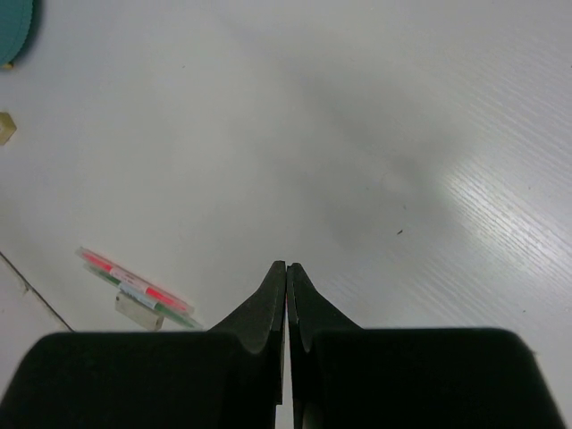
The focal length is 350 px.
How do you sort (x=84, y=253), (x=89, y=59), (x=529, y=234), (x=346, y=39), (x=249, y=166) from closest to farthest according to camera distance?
(x=529, y=234) → (x=346, y=39) → (x=249, y=166) → (x=89, y=59) → (x=84, y=253)

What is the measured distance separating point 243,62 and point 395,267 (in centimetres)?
20.6

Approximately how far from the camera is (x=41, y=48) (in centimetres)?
36.3

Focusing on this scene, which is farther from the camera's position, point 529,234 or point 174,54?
point 174,54

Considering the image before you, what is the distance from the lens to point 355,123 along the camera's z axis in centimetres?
26.4

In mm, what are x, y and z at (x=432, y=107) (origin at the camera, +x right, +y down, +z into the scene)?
(98, -78, 245)

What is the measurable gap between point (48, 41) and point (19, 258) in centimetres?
25.2

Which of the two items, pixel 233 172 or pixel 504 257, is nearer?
pixel 504 257

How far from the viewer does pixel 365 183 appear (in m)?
0.268

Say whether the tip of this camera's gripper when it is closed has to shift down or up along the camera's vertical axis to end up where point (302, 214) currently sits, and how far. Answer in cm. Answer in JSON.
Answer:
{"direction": "up", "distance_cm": 2.5}

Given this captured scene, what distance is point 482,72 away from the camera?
232 mm

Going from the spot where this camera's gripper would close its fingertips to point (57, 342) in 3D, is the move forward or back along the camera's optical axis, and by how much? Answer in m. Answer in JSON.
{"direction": "back", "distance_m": 0.115}

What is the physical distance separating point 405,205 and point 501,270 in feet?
0.261

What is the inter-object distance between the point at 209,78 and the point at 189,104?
0.030m

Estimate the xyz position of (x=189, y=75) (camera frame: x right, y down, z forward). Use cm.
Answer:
(-9.0, -12.6, 30.7)

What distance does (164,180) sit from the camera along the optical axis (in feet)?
1.086

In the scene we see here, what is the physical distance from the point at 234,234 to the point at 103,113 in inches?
7.23

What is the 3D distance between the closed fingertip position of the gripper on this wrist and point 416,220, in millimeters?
146

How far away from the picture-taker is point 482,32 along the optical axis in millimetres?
229

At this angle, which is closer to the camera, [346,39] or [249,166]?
[346,39]

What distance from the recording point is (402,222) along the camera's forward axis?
0.860 ft

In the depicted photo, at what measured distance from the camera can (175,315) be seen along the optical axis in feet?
1.133

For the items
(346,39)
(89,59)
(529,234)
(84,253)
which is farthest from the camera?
(84,253)

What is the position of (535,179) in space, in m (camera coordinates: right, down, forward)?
(0.160, -0.026, 0.229)

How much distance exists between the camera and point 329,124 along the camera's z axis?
0.890ft

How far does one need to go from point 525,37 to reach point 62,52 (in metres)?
0.409

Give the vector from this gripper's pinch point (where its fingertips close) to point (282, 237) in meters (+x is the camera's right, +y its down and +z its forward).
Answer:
(-0.005, -0.006, 0.148)
